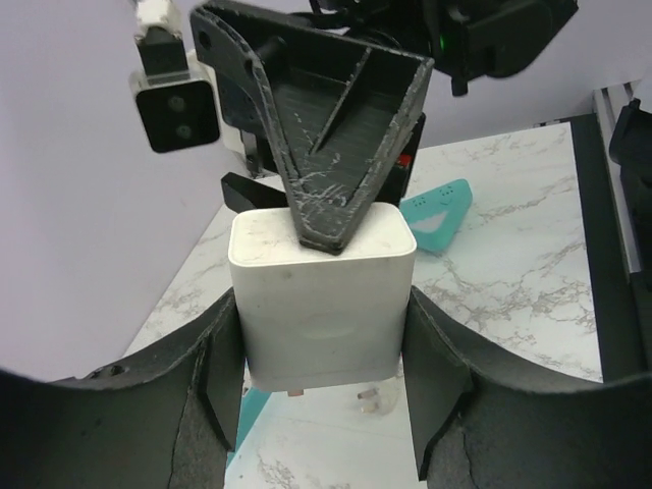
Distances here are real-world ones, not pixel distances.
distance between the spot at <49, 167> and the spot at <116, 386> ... 70 centimeters.
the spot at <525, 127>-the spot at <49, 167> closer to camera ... The spot at <49, 167>.
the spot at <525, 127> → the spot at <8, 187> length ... 84 centimeters.
